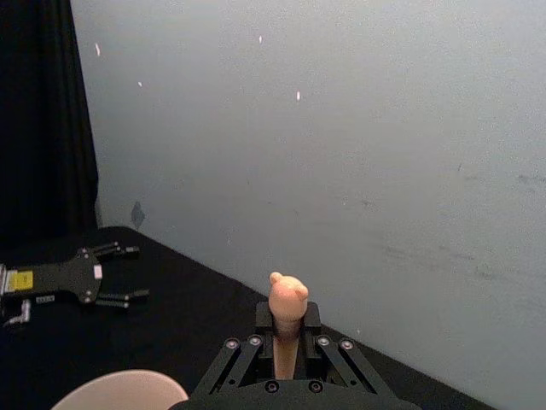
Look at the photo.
**Tell me the distance between the camera and the spot at pixel (340, 119).
a: 780 millimetres
b: 472 millimetres
c: 1290 millimetres
d: 2133 millimetres**
b

**Determine whether the spot at pixel (342, 156) is located at a distance greater than 1000 millimetres from the camera.
a: Yes
b: No**
b

**Where along the depth axis is the spot at pixel (141, 85), counting from the camera?
a: 422 millimetres
b: 752 millimetres**
b

**Who is nearer to the camera, the spot at pixel (415, 343) or the spot at pixel (493, 37)?
a: the spot at pixel (493, 37)
b: the spot at pixel (415, 343)**
a

**Let me know the depth of the spot at pixel (517, 65).
a: 338 millimetres
b: 161 millimetres
c: 233 millimetres**
a

**Is the separation between the spot at pixel (213, 158) and the camera under 300 millimetres?
a: Yes
b: No**
b

